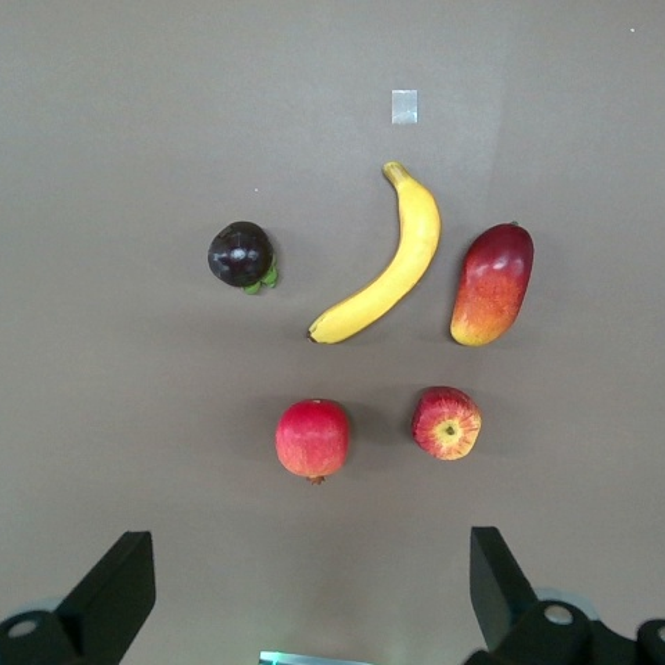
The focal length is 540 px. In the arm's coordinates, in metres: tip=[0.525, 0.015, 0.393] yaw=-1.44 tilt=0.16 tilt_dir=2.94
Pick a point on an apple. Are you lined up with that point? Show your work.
Apple: at (448, 423)
Where the gripper would land: (358, 311)
Gap right in the picture: about 0.085 m
Gap up in the picture: about -0.106 m
Picture right, in the arm's axes = (cos(yaw), sin(yaw)) = (cos(-1.44), sin(-1.44)) = (0.130, -0.991)
Picture up, in the arm's axes = (-sin(yaw), cos(yaw)) = (0.991, 0.130)
Move = gap right * picture right + gap up * picture up = 0.085 * (0.130, -0.991) + (-0.106) * (0.991, 0.130) = (-0.094, -0.098) m
Goal = tip + move = (0.525, 0.015) + (-0.094, -0.098) = (0.431, -0.083) m
Distance to move = sqrt((-0.094)^2 + (-0.098)^2) = 0.136 m
Lined up (within 0.02 m)? 0.136 >= 0.02, so no
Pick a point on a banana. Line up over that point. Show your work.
Banana: at (413, 255)
Where the gripper would land: (358, 311)
Gap right in the picture: about 0.052 m
Gap up in the picture: about 0.052 m
Picture right, in the arm's axes = (cos(yaw), sin(yaw)) = (cos(-1.44), sin(-1.44)) = (0.130, -0.991)
Picture up, in the arm's axes = (-sin(yaw), cos(yaw)) = (0.991, 0.130)
Move = gap right * picture right + gap up * picture up = 0.052 * (0.130, -0.991) + 0.052 * (0.991, 0.130) = (0.058, -0.045) m
Goal = tip + move = (0.525, 0.015) + (0.058, -0.045) = (0.583, -0.030) m
Distance to move = sqrt(0.058^2 + (-0.045)^2) = 0.073 m
Lined up before moving (within 0.02 m)? 0.073 >= 0.02, so no
